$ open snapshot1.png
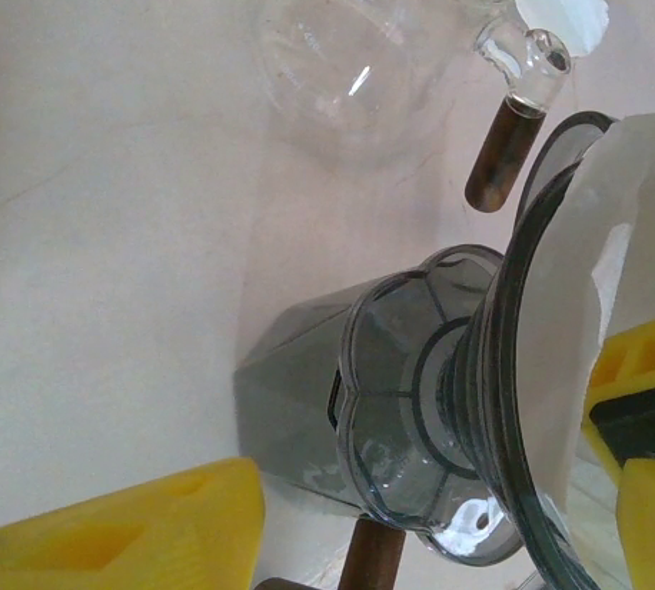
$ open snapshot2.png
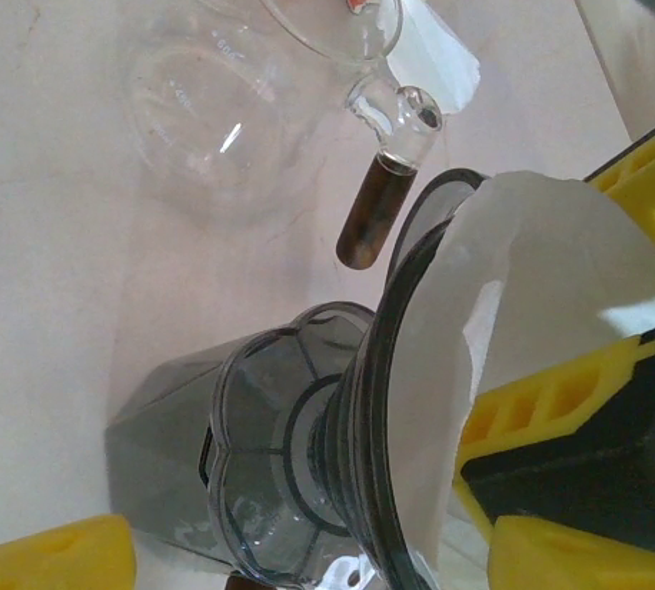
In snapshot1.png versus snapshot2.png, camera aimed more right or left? left
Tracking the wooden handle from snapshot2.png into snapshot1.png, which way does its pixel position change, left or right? right
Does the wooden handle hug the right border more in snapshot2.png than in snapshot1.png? no
